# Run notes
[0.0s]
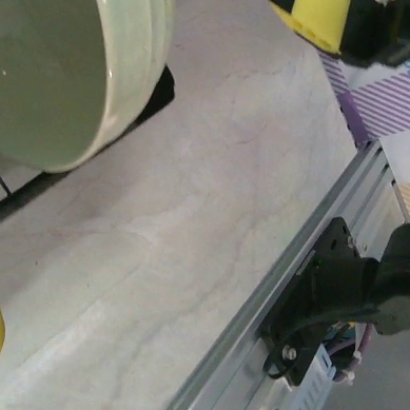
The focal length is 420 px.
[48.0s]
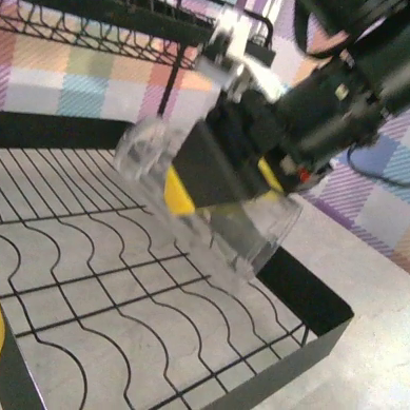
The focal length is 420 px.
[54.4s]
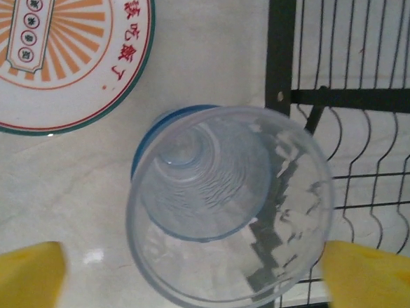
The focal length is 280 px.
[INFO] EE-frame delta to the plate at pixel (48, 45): 12.4 centimetres left, 5.1 centimetres up and 18.4 centimetres forward.
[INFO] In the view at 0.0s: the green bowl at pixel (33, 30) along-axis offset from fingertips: 16.4 centimetres.
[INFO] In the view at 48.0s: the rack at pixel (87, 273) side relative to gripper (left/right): Left.
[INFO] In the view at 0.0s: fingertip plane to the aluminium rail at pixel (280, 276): 24.5 centimetres.
